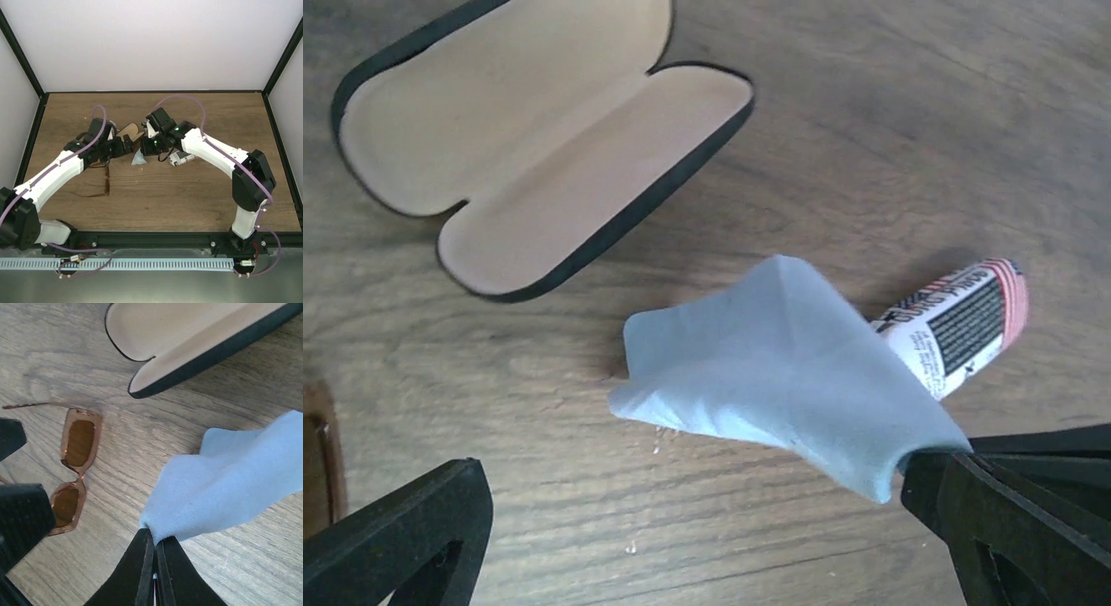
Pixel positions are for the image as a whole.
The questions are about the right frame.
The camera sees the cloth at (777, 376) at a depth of 0.171 meters.
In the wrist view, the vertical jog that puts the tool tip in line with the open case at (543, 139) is 0.047 meters up.
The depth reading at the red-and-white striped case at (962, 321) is 0.306 meters.
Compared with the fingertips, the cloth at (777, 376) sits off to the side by 0.022 meters right.
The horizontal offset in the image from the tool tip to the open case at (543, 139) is 0.075 meters left.
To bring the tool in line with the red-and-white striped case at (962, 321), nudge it right.
